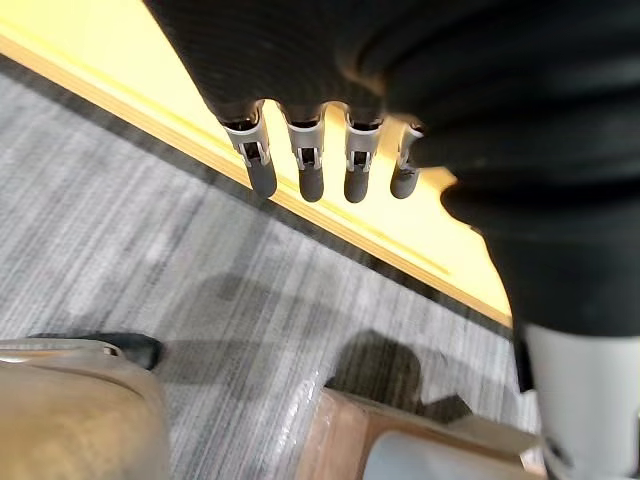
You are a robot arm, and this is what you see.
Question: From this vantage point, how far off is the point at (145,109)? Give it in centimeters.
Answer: The depth is 34.2 centimeters.

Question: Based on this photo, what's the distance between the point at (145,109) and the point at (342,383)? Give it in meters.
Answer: I get 0.540 meters.

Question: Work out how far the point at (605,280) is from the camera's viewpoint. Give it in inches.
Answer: It's 2.0 inches away.

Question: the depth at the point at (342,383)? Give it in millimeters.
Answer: I'd say 589 millimeters.

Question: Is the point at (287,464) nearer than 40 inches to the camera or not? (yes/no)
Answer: Yes.

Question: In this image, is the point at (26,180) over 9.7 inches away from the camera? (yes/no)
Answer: Yes.

